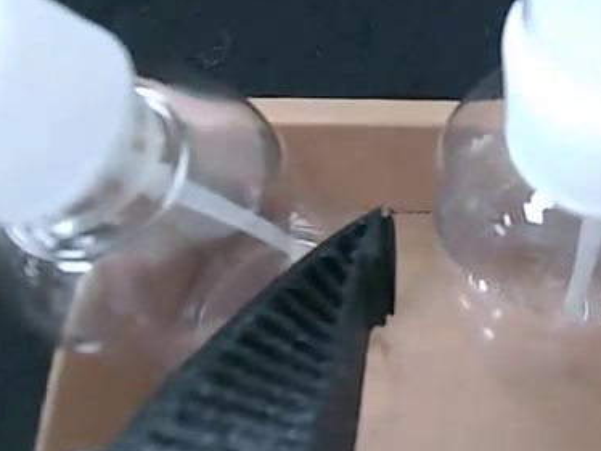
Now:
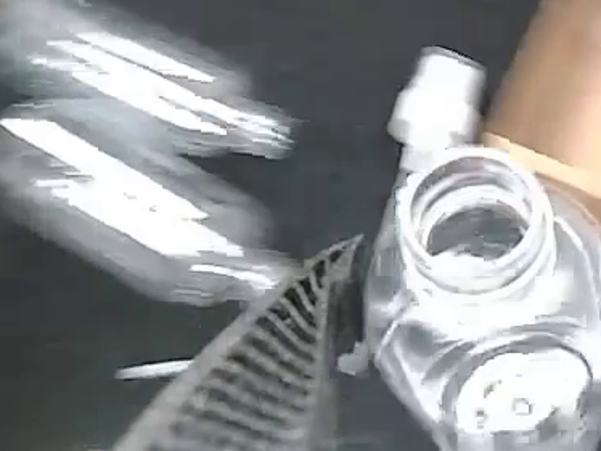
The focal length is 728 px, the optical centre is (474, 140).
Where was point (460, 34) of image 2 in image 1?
out of view
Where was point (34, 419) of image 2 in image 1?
out of view
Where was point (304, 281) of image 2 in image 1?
on the gripper
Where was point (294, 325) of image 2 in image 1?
on the gripper
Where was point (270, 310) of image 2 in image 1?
on the gripper
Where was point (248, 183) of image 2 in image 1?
out of view
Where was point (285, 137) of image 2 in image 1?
out of view
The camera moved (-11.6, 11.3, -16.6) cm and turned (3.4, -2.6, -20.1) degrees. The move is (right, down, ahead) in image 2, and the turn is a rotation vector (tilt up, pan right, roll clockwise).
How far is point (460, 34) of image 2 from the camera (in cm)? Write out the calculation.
Match in image 1: out of view, so can't triangulate
Depth ~ 32.4 cm
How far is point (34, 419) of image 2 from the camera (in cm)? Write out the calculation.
Match in image 1: out of view, so can't triangulate
Depth ~ 24.7 cm
